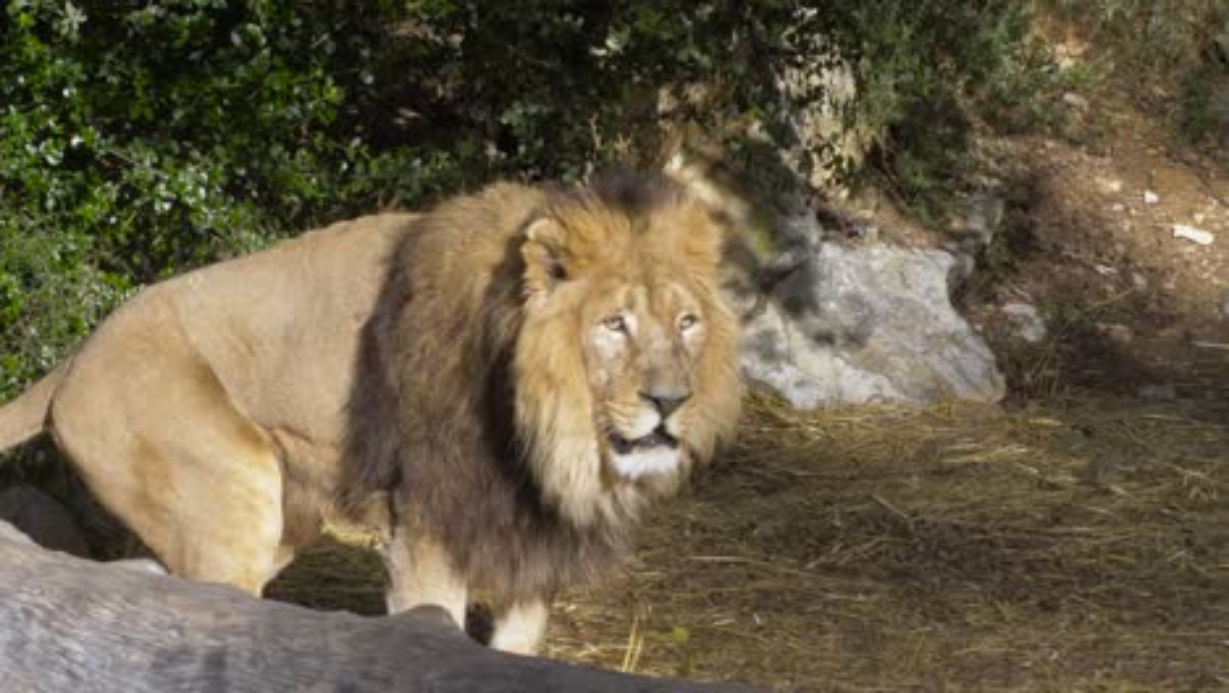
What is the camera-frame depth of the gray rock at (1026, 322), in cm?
1679.7
